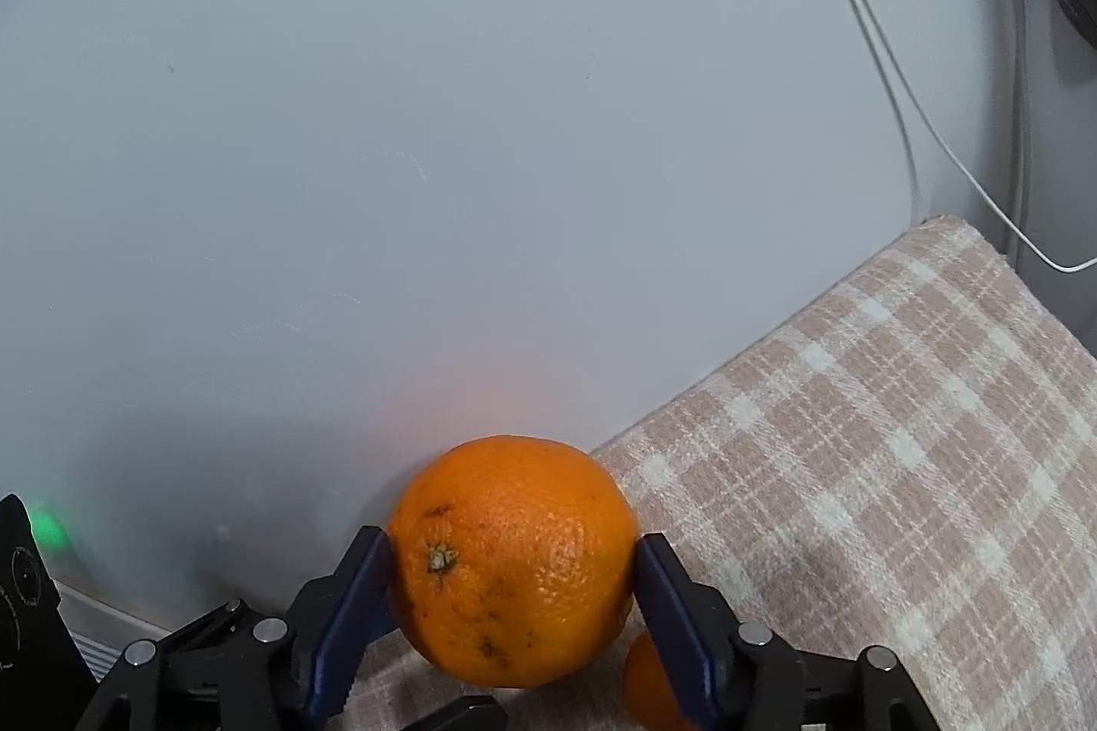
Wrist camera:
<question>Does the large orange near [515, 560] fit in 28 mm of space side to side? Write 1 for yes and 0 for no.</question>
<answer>0</answer>
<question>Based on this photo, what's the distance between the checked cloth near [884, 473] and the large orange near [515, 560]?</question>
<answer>120 mm</answer>
